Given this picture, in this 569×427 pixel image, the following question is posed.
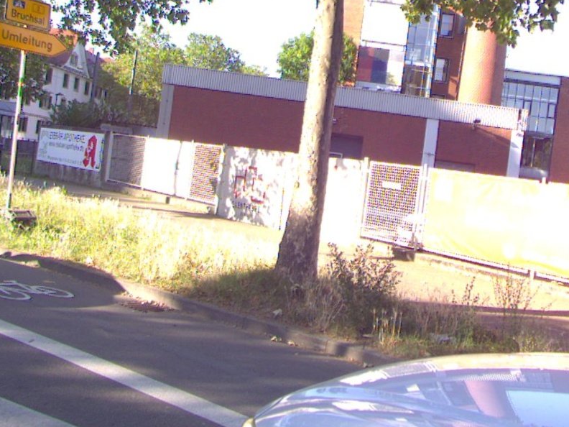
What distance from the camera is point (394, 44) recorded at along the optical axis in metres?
53.2

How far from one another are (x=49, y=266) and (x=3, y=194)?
6.66 m

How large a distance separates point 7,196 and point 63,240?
518 centimetres

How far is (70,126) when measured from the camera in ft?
104

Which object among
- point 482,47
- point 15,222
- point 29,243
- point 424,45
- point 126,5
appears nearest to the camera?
point 29,243

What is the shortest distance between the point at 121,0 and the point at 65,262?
12.3 metres

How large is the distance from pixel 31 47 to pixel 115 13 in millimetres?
8364

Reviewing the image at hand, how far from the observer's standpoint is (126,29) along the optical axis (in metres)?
18.9

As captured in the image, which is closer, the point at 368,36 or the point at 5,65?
the point at 368,36

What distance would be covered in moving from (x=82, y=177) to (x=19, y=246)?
52.0 feet

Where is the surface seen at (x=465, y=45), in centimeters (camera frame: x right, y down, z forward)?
(1414, -1265, 5411)

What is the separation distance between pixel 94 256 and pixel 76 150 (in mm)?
17296

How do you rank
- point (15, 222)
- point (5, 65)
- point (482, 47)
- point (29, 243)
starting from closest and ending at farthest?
point (29, 243) < point (15, 222) < point (482, 47) < point (5, 65)

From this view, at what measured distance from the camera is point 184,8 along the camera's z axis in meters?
18.3

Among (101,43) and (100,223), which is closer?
(100,223)

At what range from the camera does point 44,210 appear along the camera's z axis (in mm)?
13074

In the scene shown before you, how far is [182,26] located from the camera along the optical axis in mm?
18547

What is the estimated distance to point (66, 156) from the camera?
86.1ft

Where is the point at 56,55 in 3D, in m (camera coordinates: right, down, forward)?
(-3.58, -2.40, 11.34)

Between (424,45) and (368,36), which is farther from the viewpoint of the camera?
(424,45)

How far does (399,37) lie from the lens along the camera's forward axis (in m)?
53.1

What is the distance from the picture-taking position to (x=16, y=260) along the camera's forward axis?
30.9ft

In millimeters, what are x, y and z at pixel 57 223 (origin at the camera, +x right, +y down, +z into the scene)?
(-3777, 144, 12157)
